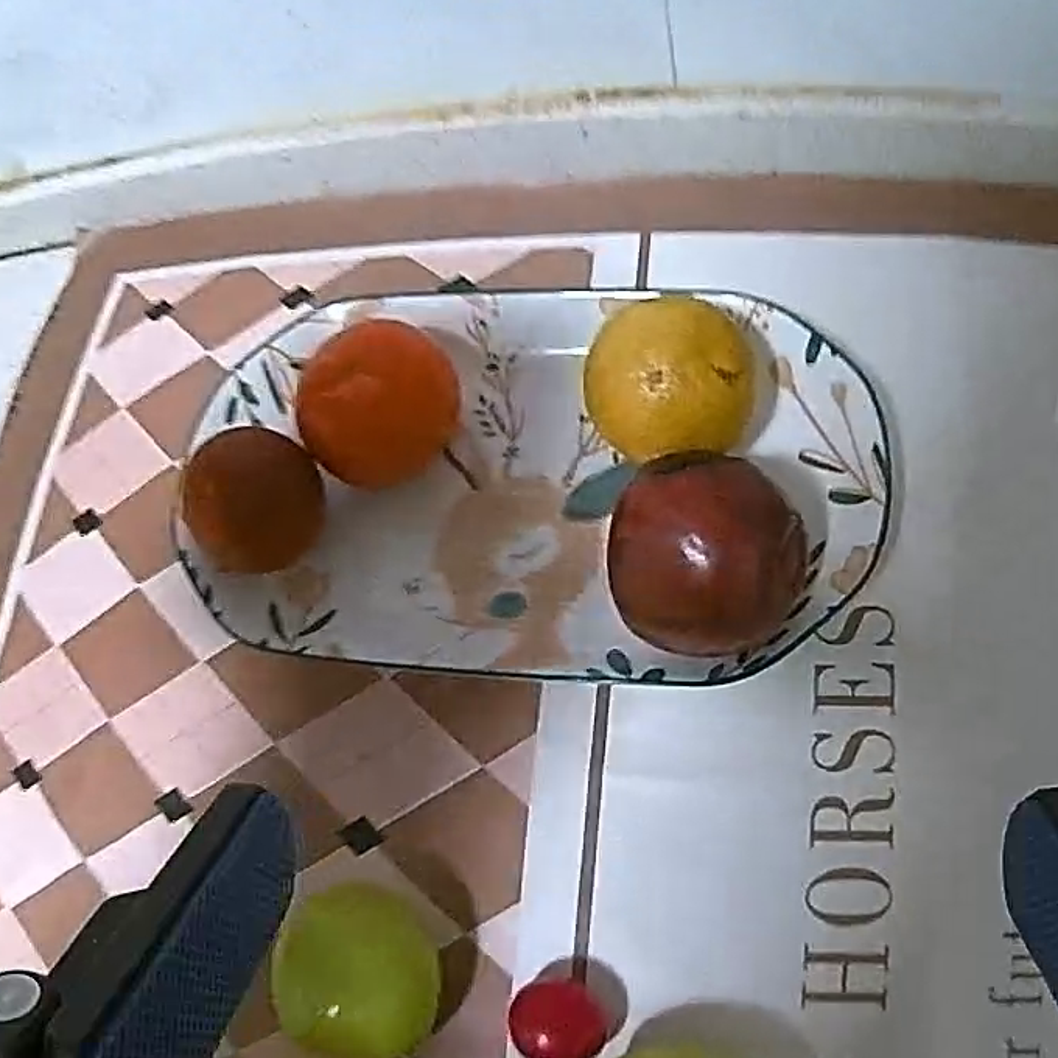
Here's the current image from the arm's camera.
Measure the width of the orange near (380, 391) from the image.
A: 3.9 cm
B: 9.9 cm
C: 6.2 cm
C
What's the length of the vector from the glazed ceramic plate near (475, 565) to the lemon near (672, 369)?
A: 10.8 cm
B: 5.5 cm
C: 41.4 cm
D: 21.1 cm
A
